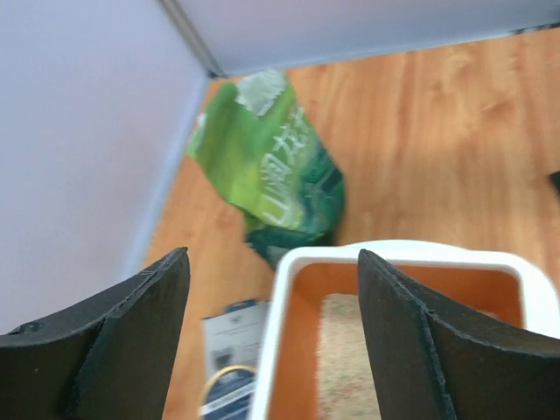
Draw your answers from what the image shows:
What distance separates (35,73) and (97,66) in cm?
11.8

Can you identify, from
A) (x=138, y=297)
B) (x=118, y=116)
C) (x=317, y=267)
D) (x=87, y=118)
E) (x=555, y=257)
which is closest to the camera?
(x=138, y=297)

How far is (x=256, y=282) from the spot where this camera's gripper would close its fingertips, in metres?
0.465

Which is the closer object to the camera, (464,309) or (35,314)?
(464,309)

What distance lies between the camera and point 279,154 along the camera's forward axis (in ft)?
1.522

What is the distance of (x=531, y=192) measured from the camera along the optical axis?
0.512 meters

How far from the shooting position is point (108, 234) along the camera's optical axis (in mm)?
684

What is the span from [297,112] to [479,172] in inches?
11.22

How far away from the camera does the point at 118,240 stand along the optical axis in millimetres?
706

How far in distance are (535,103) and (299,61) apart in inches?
19.66

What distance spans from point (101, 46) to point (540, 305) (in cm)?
74.2

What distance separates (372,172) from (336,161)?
69mm

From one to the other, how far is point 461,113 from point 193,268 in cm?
51.6

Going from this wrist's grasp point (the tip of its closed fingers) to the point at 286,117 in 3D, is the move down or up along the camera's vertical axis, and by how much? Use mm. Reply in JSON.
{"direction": "up", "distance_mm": 133}

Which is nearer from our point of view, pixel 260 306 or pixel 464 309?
pixel 464 309

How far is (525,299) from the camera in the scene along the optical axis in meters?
0.310

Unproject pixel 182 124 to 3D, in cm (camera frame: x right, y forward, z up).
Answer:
(-22.5, 86.9, 19.6)

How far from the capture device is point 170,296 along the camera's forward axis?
0.120 m

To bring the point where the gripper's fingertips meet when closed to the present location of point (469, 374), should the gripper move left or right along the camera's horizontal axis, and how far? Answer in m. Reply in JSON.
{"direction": "right", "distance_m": 0.036}

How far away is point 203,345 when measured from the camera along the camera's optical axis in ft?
1.919

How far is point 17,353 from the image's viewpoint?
1.94 inches

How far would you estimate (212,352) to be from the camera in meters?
0.538

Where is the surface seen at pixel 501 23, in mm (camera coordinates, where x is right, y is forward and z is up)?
(412, 702, 347)

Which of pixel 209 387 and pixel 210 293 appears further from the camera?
pixel 210 293

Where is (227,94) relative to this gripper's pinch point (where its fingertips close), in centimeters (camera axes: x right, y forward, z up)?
(-5.2, 24.9, 14.1)

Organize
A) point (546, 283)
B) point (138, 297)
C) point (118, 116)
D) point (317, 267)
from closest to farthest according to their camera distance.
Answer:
1. point (138, 297)
2. point (546, 283)
3. point (317, 267)
4. point (118, 116)

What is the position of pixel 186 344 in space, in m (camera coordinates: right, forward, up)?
(-0.148, 0.596, -0.213)
